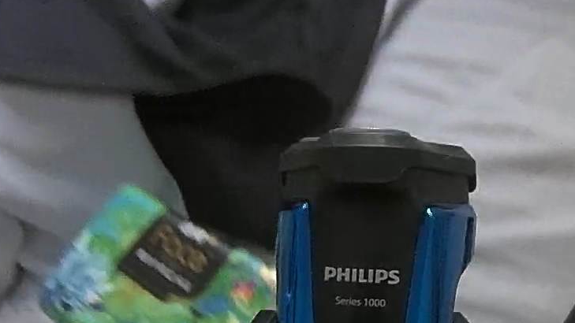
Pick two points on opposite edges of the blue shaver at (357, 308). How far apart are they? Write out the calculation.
Real size ≈ 3.4 cm
Edge pixels: (277, 307), (453, 310)
Size in pixels = √((453 - 277)² + (310 - 307)²) = 176 px
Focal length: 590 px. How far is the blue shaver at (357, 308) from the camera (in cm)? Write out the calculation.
Distance = focal length × real size / size in pixels = 590 × 3.4 / 176 = 11.4 cm
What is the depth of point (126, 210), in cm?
31.5
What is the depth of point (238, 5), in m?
0.461
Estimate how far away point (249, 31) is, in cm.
43.1
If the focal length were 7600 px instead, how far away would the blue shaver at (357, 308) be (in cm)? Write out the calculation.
Distance = focal length × real size / size in pixels = 7600 × 3.4 / 176 = 146.8 cm
